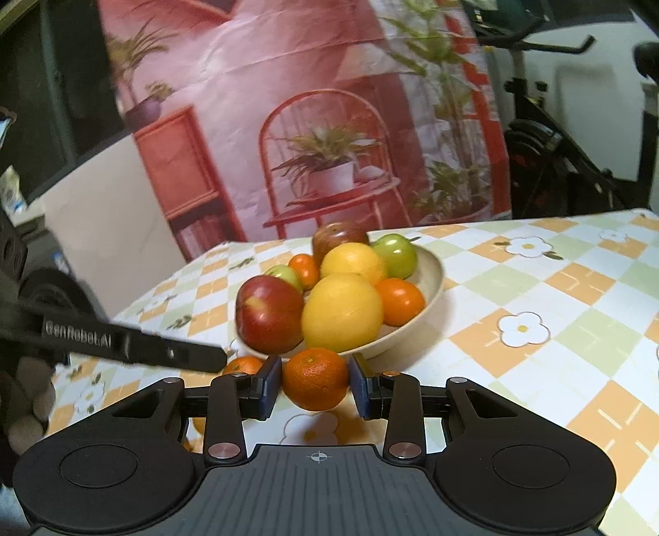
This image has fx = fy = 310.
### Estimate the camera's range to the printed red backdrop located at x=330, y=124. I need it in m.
0.840 meters

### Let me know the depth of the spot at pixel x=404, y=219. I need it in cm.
100.7 centimeters

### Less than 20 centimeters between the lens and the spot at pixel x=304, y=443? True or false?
True

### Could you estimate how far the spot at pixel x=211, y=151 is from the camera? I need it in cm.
80.5 centimeters

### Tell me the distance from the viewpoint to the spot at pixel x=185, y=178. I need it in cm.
81.9 centimeters

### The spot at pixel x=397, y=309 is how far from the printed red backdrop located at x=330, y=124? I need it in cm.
80.5 centimeters

